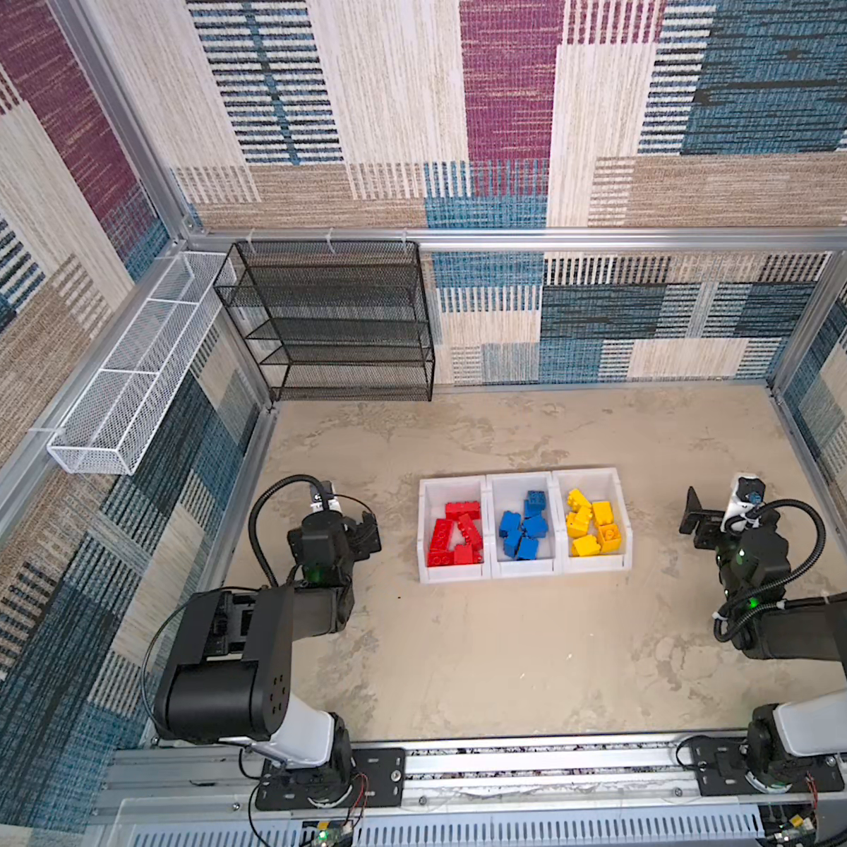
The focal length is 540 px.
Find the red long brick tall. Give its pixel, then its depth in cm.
(440, 554), 94.2 cm
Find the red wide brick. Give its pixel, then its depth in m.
(454, 510), 0.995 m
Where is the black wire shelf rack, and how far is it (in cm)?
(323, 320), 111.8 cm
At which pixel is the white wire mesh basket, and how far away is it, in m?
(111, 429), 0.713 m
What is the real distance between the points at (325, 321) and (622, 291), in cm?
61.7
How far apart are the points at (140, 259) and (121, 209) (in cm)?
7.6
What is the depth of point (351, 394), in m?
1.238
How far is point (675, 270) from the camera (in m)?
1.047
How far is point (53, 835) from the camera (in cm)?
66.9
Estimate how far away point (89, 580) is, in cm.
73.7
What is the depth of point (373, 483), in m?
1.077
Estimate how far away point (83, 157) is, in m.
0.733
